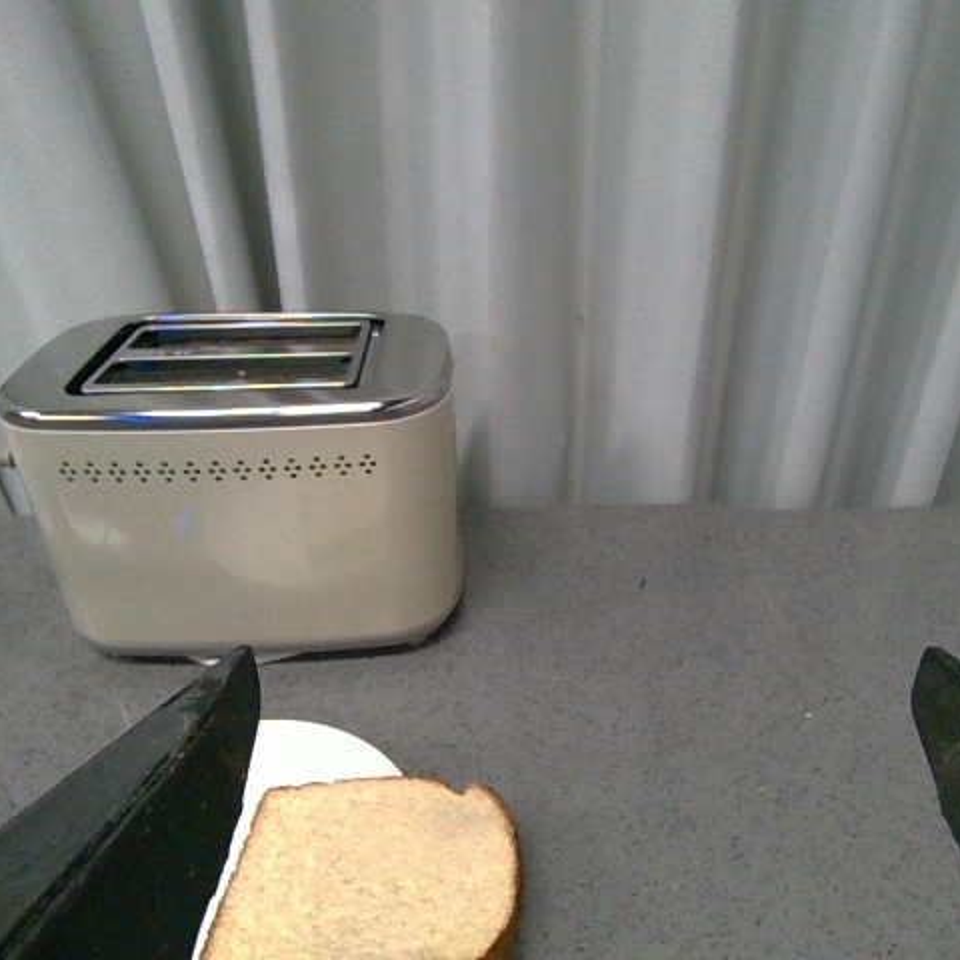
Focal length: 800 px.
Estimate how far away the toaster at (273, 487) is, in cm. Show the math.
True size ≈ 23.9 cm
Edges: (25, 487), (455, 487)
Apparent size = 455 - 25 = 430 px
Depth = focal length × true size / apparent size = 800 × 23.9 / 430 = 44.5 cm
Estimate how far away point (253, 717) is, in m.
0.099
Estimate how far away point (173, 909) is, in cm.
7.9
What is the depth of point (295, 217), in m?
0.568
